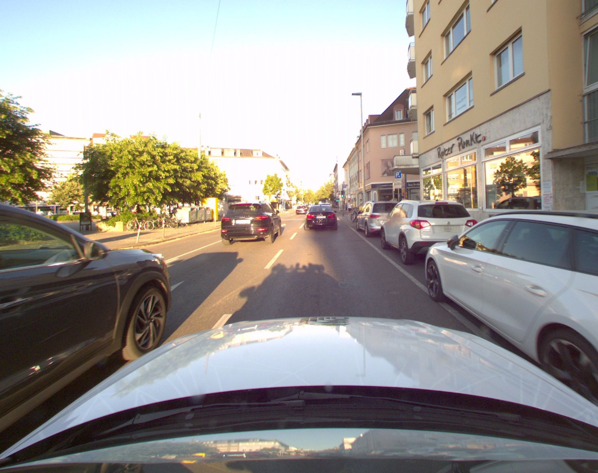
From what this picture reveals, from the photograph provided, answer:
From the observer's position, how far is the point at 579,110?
7.44m

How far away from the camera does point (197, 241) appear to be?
47.4 feet

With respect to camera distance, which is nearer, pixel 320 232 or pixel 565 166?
pixel 565 166

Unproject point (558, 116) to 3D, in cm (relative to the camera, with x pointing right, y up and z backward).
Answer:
(719, 326, -751)

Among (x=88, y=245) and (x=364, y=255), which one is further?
(x=364, y=255)

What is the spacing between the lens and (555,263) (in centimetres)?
226

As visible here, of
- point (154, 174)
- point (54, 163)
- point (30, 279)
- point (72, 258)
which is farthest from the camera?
point (154, 174)

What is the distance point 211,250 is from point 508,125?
36.7ft

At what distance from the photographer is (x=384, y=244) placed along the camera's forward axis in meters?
9.82

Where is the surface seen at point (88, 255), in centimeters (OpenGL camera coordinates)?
(-154, -13, -236)

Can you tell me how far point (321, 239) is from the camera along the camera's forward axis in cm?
1278

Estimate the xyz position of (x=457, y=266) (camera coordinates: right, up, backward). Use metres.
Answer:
(2.00, -0.37, -3.72)

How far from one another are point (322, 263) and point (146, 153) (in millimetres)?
19974

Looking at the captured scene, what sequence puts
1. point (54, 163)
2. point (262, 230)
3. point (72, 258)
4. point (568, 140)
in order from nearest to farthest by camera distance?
point (72, 258)
point (568, 140)
point (262, 230)
point (54, 163)

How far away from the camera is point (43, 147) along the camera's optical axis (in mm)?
15382

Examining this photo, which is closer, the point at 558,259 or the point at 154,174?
the point at 558,259

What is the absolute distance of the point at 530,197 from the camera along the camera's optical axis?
30.8 feet

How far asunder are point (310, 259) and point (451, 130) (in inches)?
415

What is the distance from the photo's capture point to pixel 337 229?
17.1 metres

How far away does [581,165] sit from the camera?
7.61 m

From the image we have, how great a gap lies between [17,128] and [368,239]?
16.9 metres

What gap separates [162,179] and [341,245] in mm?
17580

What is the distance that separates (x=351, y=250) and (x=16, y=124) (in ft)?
53.1
